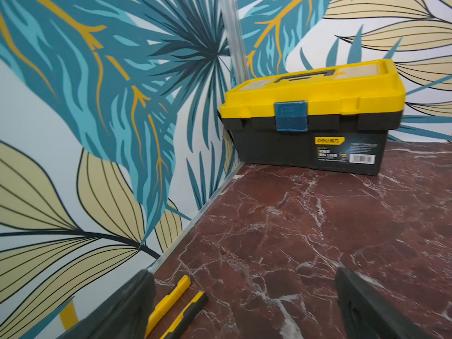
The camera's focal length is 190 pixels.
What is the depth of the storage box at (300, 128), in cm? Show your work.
Real size ~ 33.6 cm
Endpoints: (233, 138), (402, 113)
Size in the image = sqrt((402 - 233)**2 + (138 - 113)**2) = 171 px
Distance = focal length * real size / size in the image = 190 * 33.6 / 171 = 37.3 cm
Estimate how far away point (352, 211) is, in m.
0.33
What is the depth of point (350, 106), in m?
0.33
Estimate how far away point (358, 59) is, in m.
0.45
